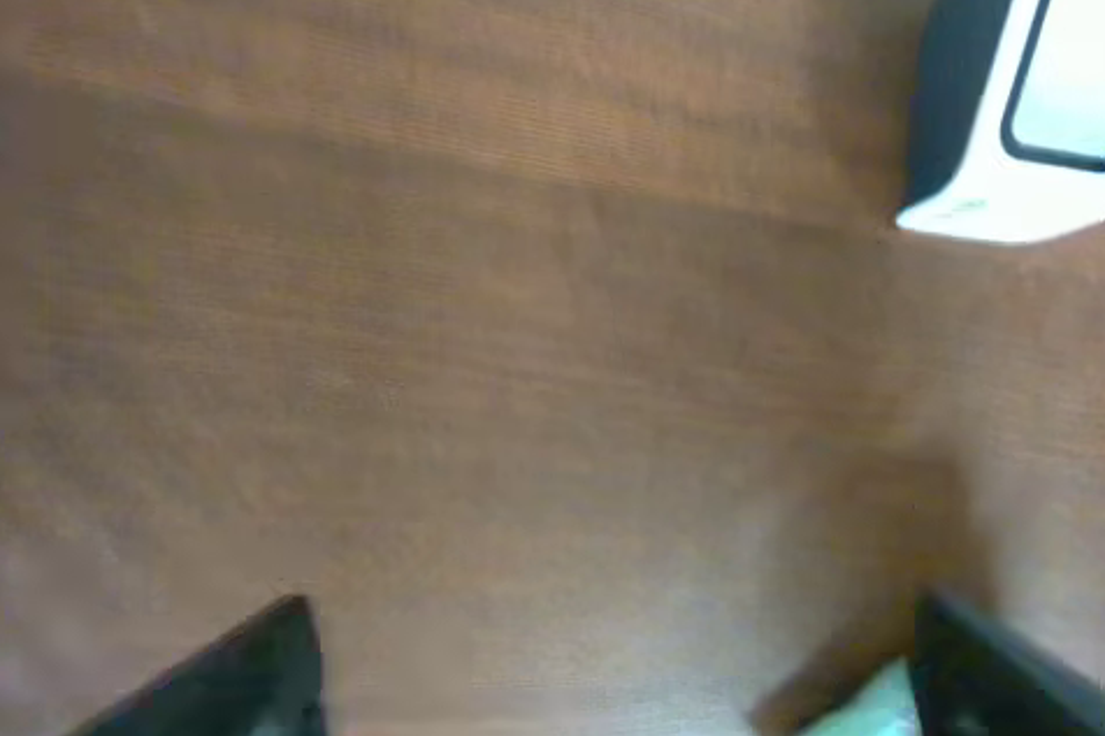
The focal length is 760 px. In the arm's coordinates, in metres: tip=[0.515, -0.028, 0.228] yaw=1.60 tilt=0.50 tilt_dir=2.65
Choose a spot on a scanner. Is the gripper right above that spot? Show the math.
Scanner: at (1059, 87)
Spot straight below the gripper: (471, 430)
Error right in the picture ≈ 0.226 m
Error up in the picture ≈ 0.142 m
Picture right, in the arm's axes = (cos(yaw), sin(yaw)) = (cos(1.60), sin(1.60)) = (-0.029, 1.000)
Picture up, in the arm's axes = (-sin(yaw), cos(yaw)) = (-1.000, -0.029)
Move = error right × picture right + error up × picture up = 0.226 × (-0.029, 1.000) + 0.142 × (-1.000, -0.029) = (-0.149, 0.222) m
Target = tip + move = (0.515, -0.028) + (-0.149, 0.222) = (0.366, 0.194) m
Distance to move = √((-0.149)² + 0.222²) = 0.267 m
Lined up (within 0.02 m)? 0.267 ≥ 0.02, so no
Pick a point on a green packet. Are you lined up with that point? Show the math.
Green packet: at (850, 734)
Spot straight below the gripper: (471, 430)
Error right in the picture ≈ 0.173 m
Error up in the picture ≈ -0.145 m
Picture right, in the arm's axes = (cos(yaw), sin(yaw)) = (cos(1.60), sin(1.60)) = (-0.029, 1.000)
Picture up, in the arm's axes = (-sin(yaw), cos(yaw)) = (-1.000, -0.029)
Move = error right × picture right + error up × picture up = 0.173 × (-0.029, 1.000) + (-0.145) × (-1.000, -0.029) = (0.140, 0.177) m
Target = tip + move = (0.515, -0.028) + (0.140, 0.177) = (0.655, 0.149) m
Distance to move = √(0.140² + 0.177²) = 0.226 m
Lined up (within 0.02 m)? 0.226 ≥ 0.02, so no
